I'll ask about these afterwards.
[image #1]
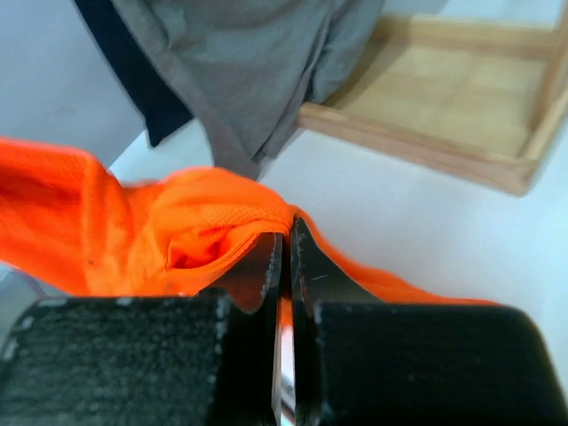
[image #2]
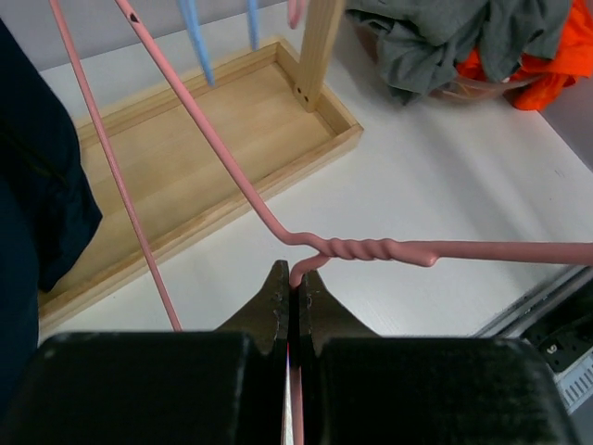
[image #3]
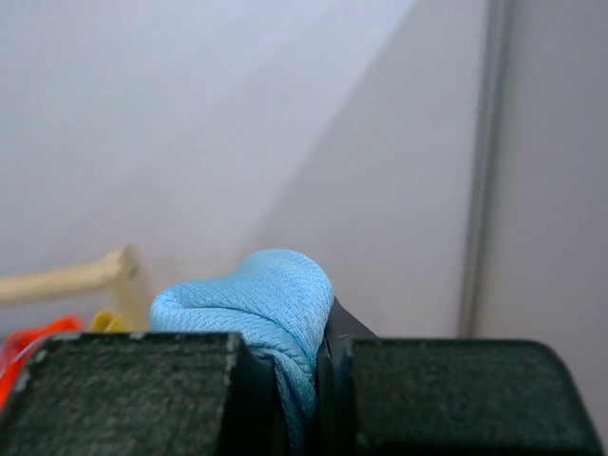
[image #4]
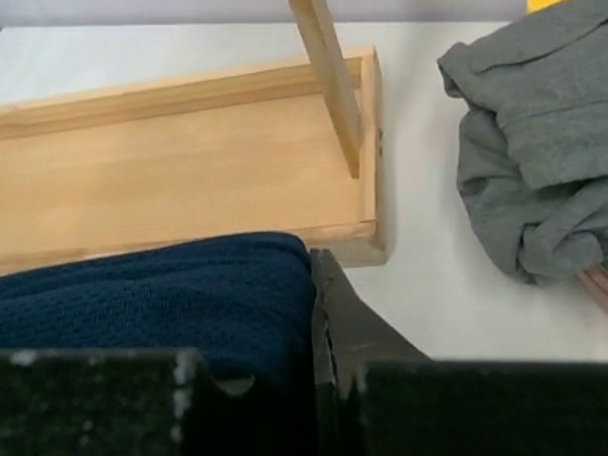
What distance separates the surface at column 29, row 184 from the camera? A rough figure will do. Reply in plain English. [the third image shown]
The depth is 582 mm.

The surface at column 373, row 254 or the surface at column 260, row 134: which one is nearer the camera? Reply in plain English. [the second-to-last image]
the surface at column 260, row 134

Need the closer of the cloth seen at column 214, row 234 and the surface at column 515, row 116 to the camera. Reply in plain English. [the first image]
the cloth seen at column 214, row 234

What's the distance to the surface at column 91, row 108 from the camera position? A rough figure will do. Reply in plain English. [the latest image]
Depth: 715 mm.

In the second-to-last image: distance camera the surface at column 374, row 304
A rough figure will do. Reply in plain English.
Approximately 767 mm.

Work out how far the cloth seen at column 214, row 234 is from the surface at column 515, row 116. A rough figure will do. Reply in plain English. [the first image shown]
Close to 467 mm.

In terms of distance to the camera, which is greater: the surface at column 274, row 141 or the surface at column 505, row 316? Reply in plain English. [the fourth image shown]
The surface at column 274, row 141 is farther.

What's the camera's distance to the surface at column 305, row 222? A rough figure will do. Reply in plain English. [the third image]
The surface at column 305, row 222 sits about 662 mm away.

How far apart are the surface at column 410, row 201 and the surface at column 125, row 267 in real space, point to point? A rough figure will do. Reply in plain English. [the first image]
~381 mm

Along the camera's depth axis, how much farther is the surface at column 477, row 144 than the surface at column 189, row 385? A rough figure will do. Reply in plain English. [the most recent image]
That's about 422 mm.

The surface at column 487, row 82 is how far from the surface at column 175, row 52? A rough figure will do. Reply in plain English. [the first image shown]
It's about 434 mm.

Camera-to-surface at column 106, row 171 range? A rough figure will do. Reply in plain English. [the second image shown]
Approximately 533 mm.

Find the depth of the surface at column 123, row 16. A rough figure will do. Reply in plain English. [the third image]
492 mm, roughly.

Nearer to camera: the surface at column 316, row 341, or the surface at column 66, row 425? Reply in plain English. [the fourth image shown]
Should be the surface at column 66, row 425.

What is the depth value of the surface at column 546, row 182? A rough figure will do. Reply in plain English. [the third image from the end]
It's roughly 652 mm from the lens.

